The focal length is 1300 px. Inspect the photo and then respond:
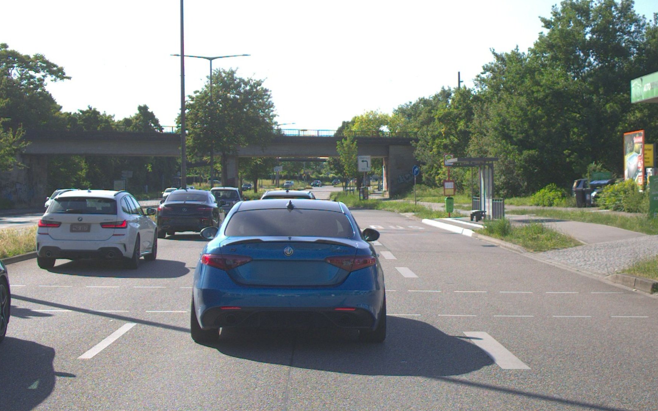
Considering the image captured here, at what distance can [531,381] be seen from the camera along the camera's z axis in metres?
10.5

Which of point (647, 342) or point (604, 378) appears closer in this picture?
point (604, 378)

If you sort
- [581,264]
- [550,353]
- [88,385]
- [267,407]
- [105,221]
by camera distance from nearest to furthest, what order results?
[267,407]
[88,385]
[550,353]
[105,221]
[581,264]

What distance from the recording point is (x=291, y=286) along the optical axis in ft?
37.4

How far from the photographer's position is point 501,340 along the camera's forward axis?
13.5 m

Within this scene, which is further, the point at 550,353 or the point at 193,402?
the point at 550,353

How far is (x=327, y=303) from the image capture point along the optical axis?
11381 mm

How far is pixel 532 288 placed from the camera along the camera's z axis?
21036mm

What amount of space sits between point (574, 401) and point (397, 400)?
130 cm

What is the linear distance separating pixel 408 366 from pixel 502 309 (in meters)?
6.01

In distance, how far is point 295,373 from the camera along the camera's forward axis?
35.7ft

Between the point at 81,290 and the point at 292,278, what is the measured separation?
331 inches

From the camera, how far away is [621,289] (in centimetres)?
2095

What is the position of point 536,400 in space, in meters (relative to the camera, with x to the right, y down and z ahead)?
(1.53, 1.43, 9.53)

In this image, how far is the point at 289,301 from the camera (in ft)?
37.3

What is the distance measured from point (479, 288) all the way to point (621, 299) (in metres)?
2.60

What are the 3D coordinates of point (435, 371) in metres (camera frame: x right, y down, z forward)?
(0.91, 1.41, 11.06)

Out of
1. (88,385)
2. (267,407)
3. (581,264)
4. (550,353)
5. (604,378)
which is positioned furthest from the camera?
(581,264)

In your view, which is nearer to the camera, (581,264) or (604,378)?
(604,378)

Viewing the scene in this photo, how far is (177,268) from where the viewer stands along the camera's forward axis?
2449cm

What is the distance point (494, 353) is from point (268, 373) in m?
2.53

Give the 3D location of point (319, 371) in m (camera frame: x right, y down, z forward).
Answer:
(-0.08, 1.39, 10.95)

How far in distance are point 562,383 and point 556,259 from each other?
19.0 meters
